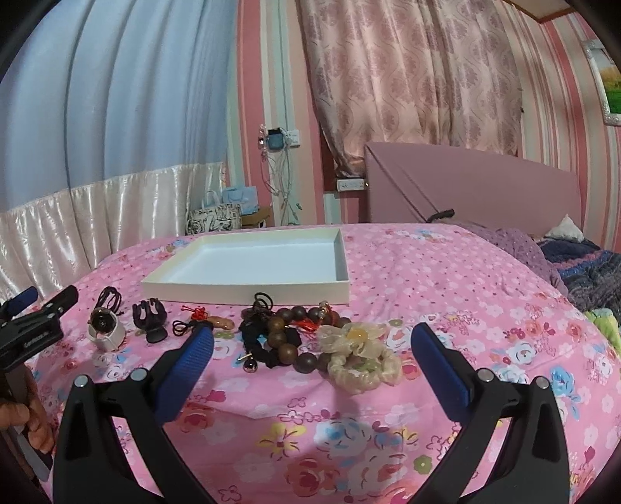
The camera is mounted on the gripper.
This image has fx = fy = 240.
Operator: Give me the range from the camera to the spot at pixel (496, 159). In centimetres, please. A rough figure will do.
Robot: 104
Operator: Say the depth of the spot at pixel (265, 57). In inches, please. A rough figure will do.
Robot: 40
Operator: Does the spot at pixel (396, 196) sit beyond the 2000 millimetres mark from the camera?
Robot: nope
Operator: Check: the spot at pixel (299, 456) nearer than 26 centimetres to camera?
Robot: yep
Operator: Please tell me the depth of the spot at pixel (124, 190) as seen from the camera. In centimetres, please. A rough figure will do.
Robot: 57
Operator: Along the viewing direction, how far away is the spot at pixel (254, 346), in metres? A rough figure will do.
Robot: 0.22
